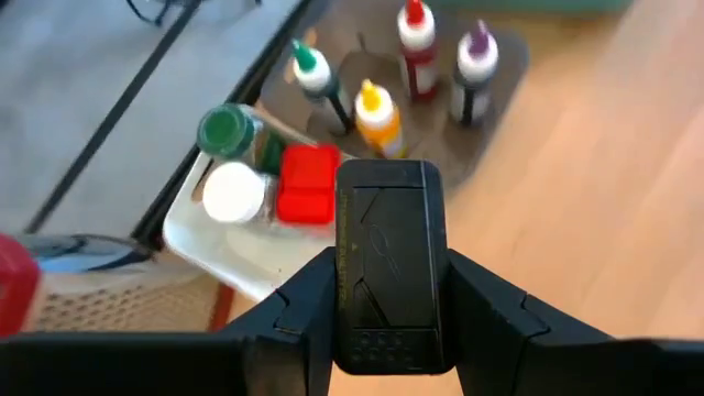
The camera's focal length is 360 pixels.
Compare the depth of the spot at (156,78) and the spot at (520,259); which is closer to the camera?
spot at (520,259)
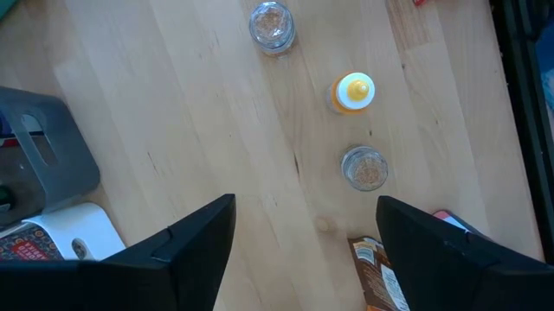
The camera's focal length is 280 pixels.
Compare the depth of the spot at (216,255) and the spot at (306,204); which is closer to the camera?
spot at (216,255)
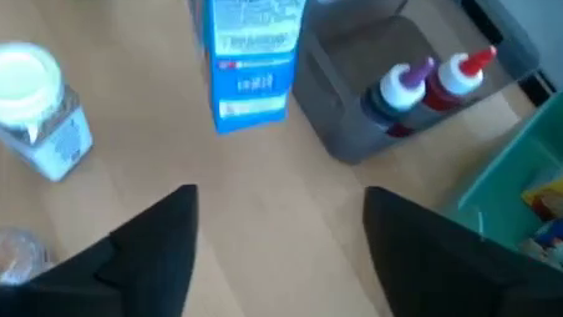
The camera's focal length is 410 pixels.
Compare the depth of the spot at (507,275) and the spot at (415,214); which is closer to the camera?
spot at (507,275)
